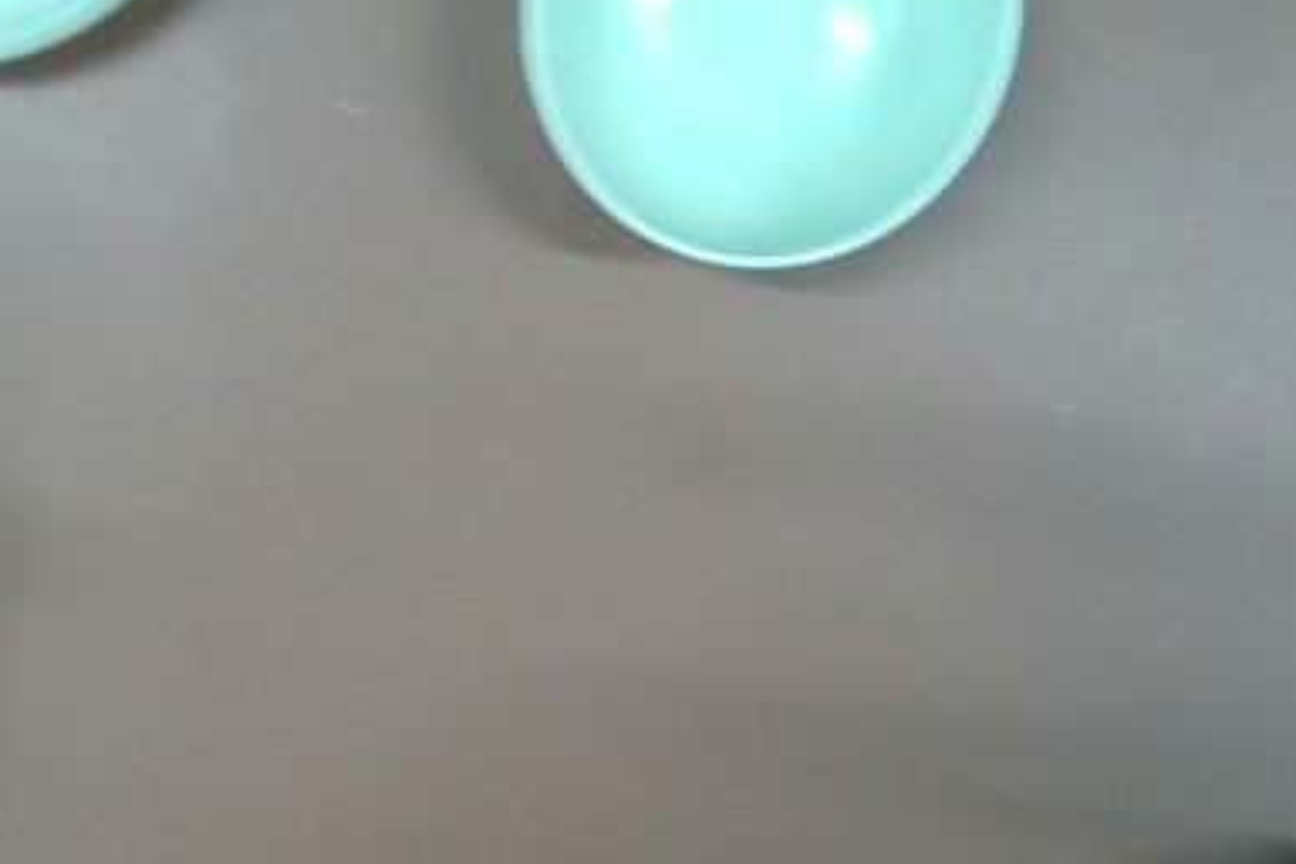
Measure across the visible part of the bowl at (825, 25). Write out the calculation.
Real size ≈ 13.6 cm
Edge pixels: (521, 25), (1020, 25)
Size in pixels = 1020 − 521 = 499 px
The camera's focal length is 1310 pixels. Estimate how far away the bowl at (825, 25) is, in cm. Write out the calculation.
Distance from the camera = focal length × real size / size in pixels = 1310 × 13.6 / 499 = 35.7 cm
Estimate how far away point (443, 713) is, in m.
0.469
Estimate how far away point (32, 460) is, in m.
0.450
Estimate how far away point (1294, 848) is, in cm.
47.2
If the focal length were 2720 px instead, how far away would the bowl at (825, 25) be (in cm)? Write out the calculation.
Distance from the camera = focal length × real size / size in pixels = 2720 × 13.6 / 499 = 74.1 cm
